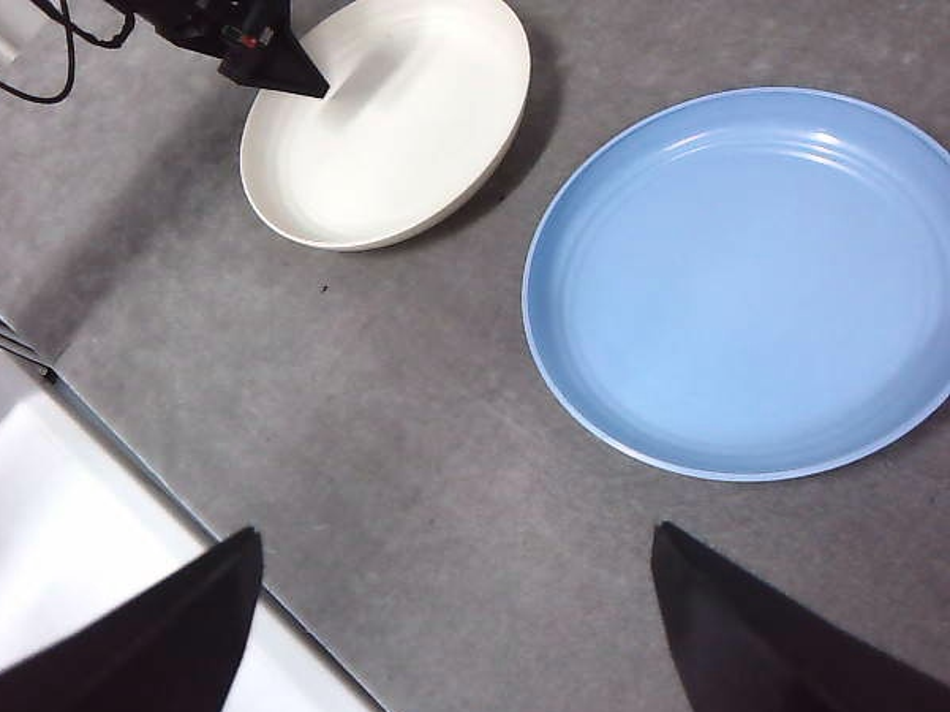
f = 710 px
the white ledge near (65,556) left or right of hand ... left
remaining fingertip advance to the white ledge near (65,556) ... 26 centimeters
